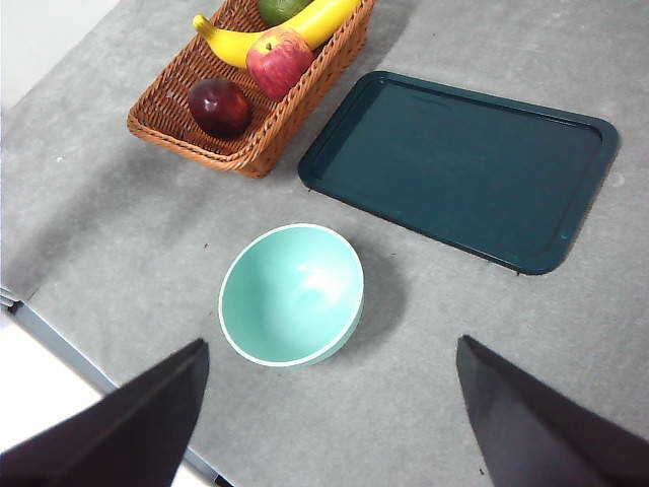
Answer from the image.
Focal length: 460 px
- distance between the dark green flat tray at 461,167 and the light green bowl at 292,294: 7.7 in
- more distant: the point at 18,81 or the light green bowl at 292,294: the point at 18,81
- depth order the point at 627,220 vs the point at 507,130 - farther: the point at 507,130
- sensor-to-dark green flat tray at 461,167 distance: 16.8 in
- 3D distance between the point at 261,61 and the point at 507,130: 10.1 in
- the point at 261,61 z-depth: 18.8 in
